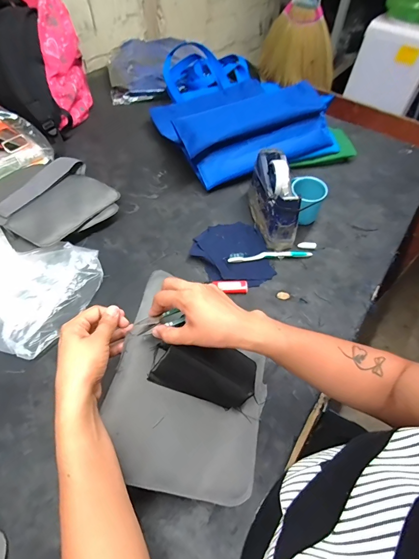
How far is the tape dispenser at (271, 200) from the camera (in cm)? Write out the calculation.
Opposite edges: (260, 151), (291, 248)
True size across the line of sight ≈ 22.0 cm
Size in the image = √((291 - 260)² + (248 - 151)²) = 102 px
Focal length ≈ 310 px
Depth = focal length · true size / size in the image = 310 · 22.0 / 102 = 66.9 cm
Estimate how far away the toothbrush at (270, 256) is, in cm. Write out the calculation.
Opposite edges: (227, 259), (312, 253)
True size across the line of sight ≈ 17.3 cm
Size in the image = √((312 - 227)² + (259 - 253)²) = 85 px
Depth = focal length · true size / size in the image = 310 · 17.3 / 85 = 63.1 cm
